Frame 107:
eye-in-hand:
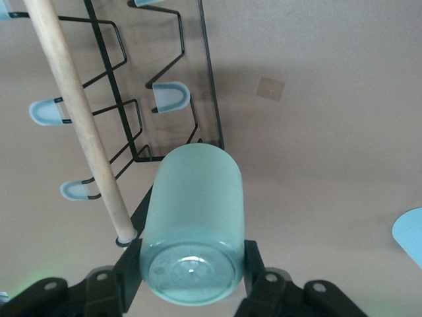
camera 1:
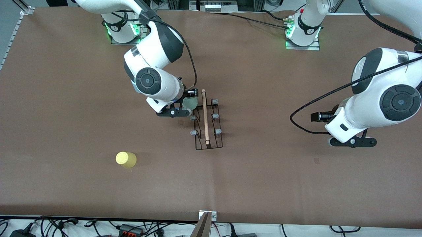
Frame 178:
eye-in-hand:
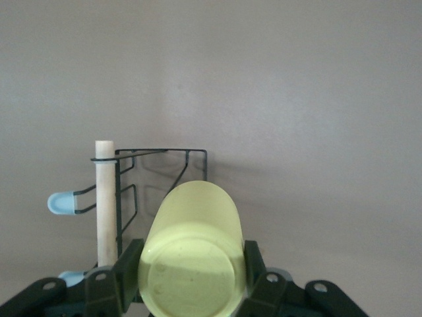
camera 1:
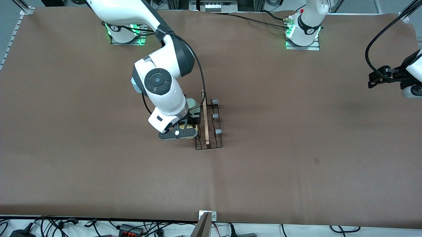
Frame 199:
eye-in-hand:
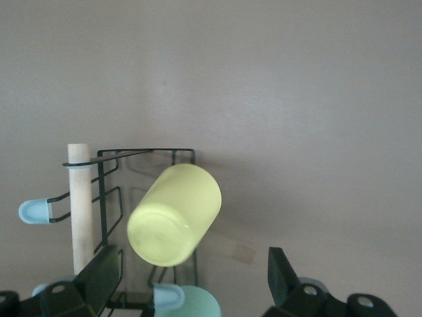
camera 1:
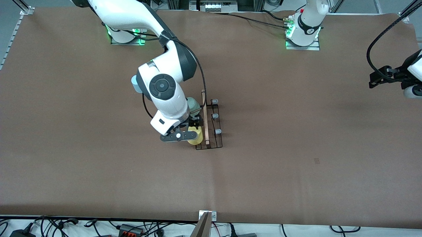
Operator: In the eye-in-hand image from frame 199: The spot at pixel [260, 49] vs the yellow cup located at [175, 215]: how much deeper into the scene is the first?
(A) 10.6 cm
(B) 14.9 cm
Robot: B
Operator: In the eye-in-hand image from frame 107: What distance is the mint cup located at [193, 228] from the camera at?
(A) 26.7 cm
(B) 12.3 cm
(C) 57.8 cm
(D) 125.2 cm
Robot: B
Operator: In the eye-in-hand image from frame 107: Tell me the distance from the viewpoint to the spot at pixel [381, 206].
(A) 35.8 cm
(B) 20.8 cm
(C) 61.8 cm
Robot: A
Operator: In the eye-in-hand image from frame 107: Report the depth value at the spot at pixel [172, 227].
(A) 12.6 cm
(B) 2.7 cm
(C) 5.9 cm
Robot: A
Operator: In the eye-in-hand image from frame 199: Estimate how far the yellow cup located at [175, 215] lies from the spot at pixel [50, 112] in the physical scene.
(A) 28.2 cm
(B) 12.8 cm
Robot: A
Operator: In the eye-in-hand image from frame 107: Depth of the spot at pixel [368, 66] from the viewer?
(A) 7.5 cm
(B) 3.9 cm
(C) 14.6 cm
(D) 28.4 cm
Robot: D
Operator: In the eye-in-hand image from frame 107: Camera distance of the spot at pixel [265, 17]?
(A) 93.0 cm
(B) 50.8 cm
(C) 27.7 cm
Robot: C
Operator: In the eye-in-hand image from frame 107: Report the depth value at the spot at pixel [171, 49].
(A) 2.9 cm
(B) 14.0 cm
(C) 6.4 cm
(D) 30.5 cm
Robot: D
